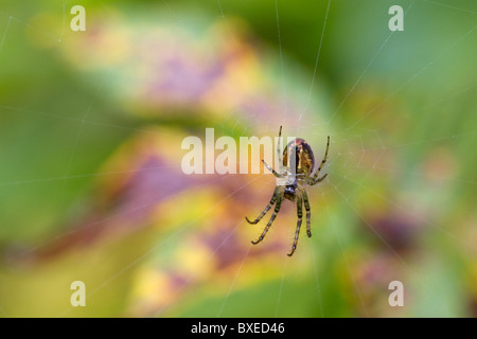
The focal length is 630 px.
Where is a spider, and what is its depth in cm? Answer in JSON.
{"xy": [293, 183], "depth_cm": 7.2}
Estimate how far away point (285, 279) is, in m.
0.06
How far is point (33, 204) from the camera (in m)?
0.06
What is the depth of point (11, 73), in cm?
5.5
